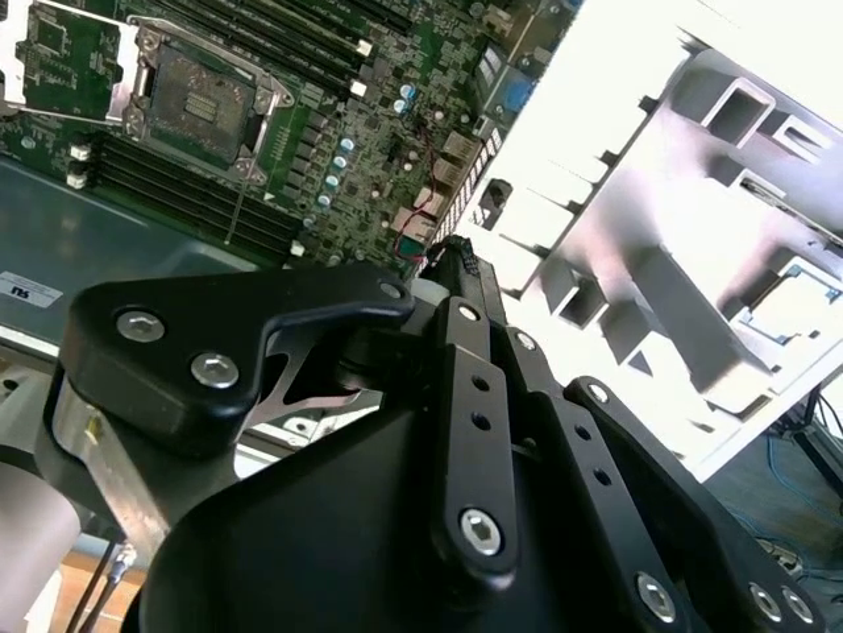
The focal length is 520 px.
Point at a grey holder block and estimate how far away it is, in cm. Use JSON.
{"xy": [730, 106], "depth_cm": 30.8}
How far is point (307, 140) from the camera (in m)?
0.33
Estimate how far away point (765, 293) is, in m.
0.38
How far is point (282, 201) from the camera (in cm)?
35.7
